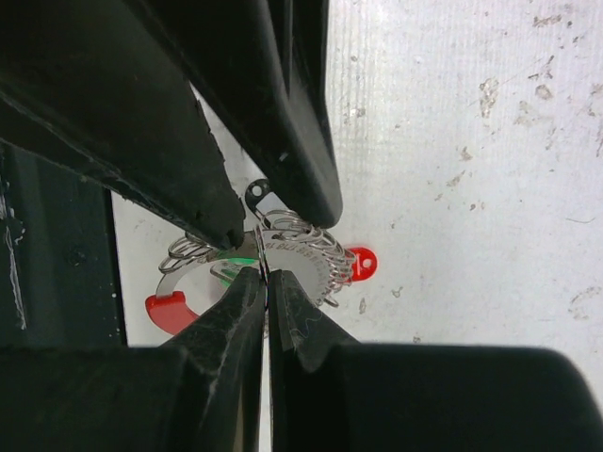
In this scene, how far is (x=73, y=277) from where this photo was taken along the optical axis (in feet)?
0.829

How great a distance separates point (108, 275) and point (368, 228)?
16.8cm

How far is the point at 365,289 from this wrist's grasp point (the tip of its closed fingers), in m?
0.133

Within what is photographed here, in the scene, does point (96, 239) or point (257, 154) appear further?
point (96, 239)

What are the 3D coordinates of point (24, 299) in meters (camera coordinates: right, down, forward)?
(-0.181, 0.048, 0.253)

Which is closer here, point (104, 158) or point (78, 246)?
point (104, 158)

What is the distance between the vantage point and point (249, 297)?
0.358 feet

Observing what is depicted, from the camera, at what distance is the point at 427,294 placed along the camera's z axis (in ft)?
0.890

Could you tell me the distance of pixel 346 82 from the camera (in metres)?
0.237

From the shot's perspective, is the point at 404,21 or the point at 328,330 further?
the point at 404,21

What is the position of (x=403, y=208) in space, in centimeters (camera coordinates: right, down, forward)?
(6.2, -1.1, 25.7)

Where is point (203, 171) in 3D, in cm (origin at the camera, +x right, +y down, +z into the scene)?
(-2.0, -1.1, 8.4)

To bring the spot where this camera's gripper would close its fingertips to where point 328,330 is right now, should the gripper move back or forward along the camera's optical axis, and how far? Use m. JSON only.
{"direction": "back", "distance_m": 0.062}

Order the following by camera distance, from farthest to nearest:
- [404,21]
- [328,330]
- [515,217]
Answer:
[515,217]
[404,21]
[328,330]

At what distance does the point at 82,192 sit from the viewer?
0.241m

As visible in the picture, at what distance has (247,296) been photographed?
0.360 feet

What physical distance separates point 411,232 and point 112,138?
0.725 feet

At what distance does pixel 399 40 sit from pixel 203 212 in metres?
0.193

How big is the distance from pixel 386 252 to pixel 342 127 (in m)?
0.083

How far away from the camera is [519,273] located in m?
0.272

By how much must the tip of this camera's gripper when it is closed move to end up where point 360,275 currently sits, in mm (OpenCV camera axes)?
(50, 13, 114)

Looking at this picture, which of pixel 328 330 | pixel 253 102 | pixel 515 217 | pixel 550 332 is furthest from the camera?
pixel 550 332

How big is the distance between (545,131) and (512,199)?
0.143 ft

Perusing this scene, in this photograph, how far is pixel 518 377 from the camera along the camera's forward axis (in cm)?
3.4

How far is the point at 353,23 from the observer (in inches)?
9.05

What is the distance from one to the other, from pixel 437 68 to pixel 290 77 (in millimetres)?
190

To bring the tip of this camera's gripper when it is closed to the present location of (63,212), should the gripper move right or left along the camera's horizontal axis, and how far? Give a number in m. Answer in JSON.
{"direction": "left", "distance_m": 0.134}
